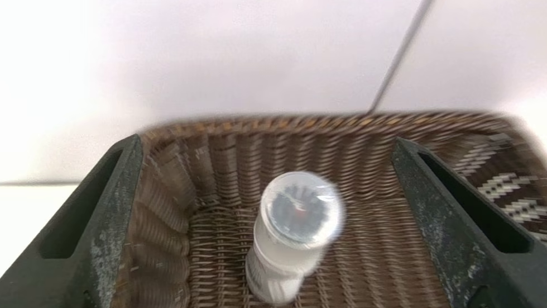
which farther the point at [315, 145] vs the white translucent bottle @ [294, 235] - The point at [315, 145].
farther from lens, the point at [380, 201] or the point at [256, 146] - The point at [380, 201].
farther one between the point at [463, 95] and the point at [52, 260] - The point at [463, 95].
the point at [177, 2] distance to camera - 7.4 in.
